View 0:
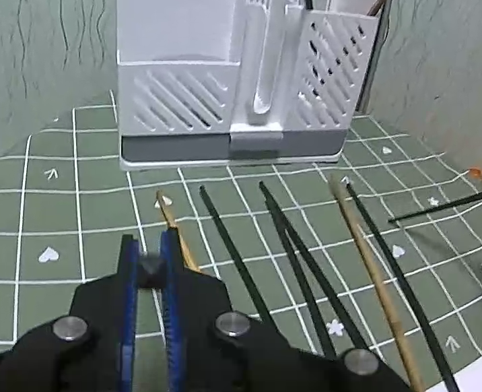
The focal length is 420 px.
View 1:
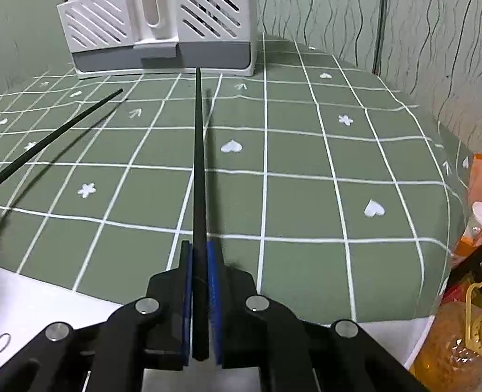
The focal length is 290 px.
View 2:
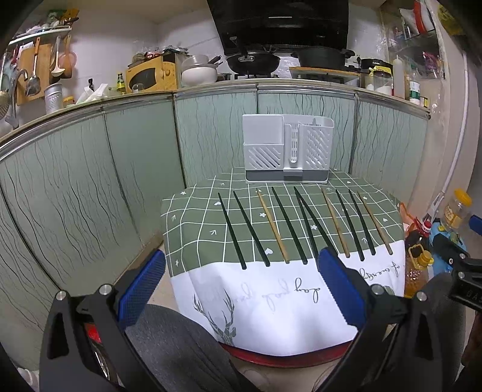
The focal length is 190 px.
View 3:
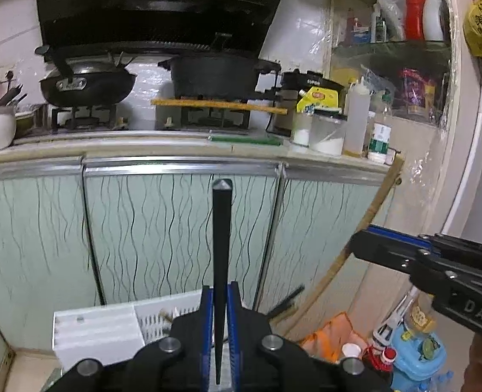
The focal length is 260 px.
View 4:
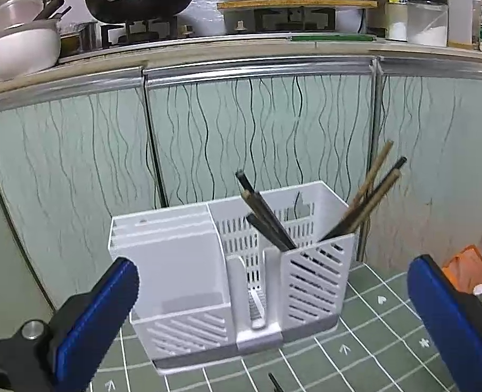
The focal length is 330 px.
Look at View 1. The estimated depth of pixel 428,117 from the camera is 23.7 cm.
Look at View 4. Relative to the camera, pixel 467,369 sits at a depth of 6.0 cm.
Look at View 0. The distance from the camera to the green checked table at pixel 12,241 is 28.4 cm.
